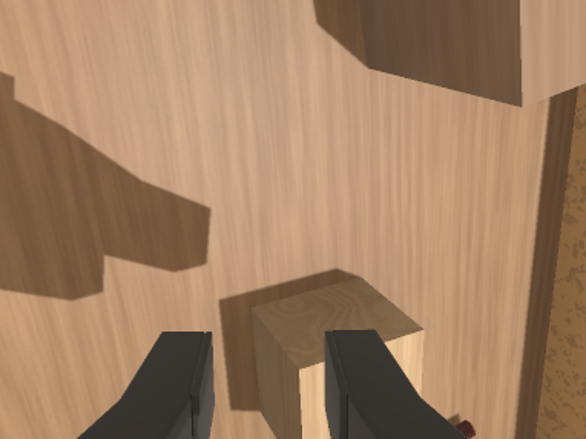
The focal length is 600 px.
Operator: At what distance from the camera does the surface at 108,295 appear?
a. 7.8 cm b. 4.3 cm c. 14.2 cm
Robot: c.
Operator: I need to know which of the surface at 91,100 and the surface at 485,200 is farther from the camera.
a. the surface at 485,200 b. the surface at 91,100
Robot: a.
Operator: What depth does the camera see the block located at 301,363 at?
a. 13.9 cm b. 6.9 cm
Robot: a.
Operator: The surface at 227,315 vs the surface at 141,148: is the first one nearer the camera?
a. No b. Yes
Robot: a.
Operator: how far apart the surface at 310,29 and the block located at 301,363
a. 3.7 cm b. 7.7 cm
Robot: b.
